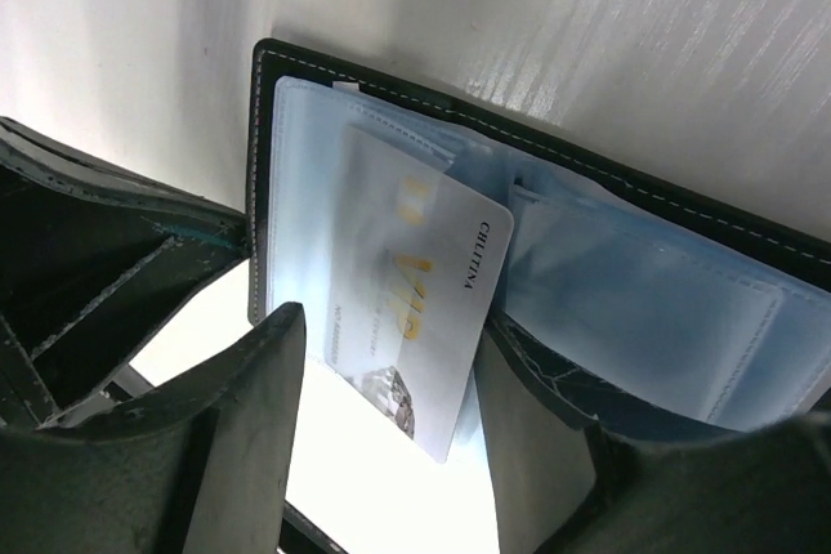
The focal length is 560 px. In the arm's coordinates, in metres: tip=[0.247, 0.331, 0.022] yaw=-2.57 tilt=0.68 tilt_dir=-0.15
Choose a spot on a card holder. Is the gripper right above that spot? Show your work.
Card holder: pixel (811, 276)
Spot straight below the gripper: (395, 304)
Gap right in the picture ≈ 0.087 m
Gap up in the picture ≈ 0.032 m
Picture right, in the arm's axes = (cos(yaw), sin(yaw)) = (cos(-2.57), sin(-2.57)) = (-0.841, -0.541)
Picture up, in the arm's axes = (-sin(yaw), cos(yaw)) = (0.541, -0.841)
Move = gap right · picture right + gap up · picture up = 0.087 · (-0.841, -0.541) + 0.032 · (0.541, -0.841) = (-0.056, -0.074) m
New position = tip + move = (0.247, 0.331) + (-0.056, -0.074) = (0.191, 0.257) m
Length of the move = √((-0.056)² + (-0.074)²) = 0.093 m
Lined up (within 0.02 m)? 0.093 ≥ 0.02, so no
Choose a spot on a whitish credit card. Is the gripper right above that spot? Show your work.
Whitish credit card: pixel (424, 231)
Spot straight below the gripper: (395, 304)
Gap right in the picture ≈ 0.009 m
Gap up in the picture ≈ 0.025 m
Picture right, in the arm's axes = (cos(yaw), sin(yaw)) = (cos(-2.57), sin(-2.57)) = (-0.841, -0.541)
Picture up, in the arm's axes = (-sin(yaw), cos(yaw)) = (0.541, -0.841)
Move = gap right · picture right + gap up · picture up = 0.009 · (-0.841, -0.541) + 0.025 · (0.541, -0.841) = (0.006, -0.026) m
New position = tip + move = (0.247, 0.331) + (0.006, -0.026) = (0.253, 0.305) m
Length of the move = √(0.006² + (-0.026)²) = 0.027 m
Lined up (within 0.02 m)? 0.027 ≥ 0.02, so no
